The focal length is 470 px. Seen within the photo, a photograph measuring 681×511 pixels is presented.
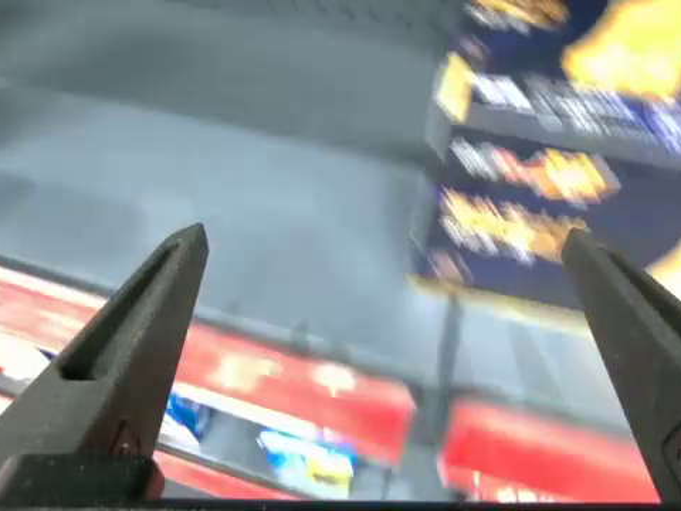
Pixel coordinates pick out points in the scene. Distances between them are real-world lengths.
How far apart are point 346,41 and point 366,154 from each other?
0.488 feet

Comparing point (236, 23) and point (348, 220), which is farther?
point (236, 23)

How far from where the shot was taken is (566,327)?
0.775 feet

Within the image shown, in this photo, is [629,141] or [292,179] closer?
[629,141]

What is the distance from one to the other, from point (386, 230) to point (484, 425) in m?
0.12

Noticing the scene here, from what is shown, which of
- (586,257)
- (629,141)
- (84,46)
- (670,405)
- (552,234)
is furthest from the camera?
(84,46)

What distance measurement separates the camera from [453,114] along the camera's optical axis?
0.17m

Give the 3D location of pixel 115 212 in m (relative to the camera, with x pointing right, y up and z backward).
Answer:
(-0.137, 0.026, -0.287)

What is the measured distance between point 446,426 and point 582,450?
0.198 ft

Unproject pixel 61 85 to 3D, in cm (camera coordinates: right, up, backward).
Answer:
(-21.8, 13.3, -36.7)

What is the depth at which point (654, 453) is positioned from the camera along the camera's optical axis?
85mm

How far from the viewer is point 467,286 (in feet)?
0.77

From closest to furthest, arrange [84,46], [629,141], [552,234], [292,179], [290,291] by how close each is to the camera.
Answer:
[629,141] < [552,234] < [290,291] < [292,179] < [84,46]

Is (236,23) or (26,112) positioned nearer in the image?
(26,112)

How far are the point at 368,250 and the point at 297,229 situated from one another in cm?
4.5

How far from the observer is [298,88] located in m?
0.37

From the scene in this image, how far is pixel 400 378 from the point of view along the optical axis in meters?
0.22

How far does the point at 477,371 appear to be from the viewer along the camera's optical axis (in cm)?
22.5

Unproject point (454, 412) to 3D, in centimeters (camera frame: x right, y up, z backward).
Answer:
(5.3, -7.3, -21.5)

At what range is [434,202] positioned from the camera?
0.20 meters

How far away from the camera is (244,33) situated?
420mm

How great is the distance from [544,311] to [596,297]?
0.14m

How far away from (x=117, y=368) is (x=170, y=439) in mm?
597
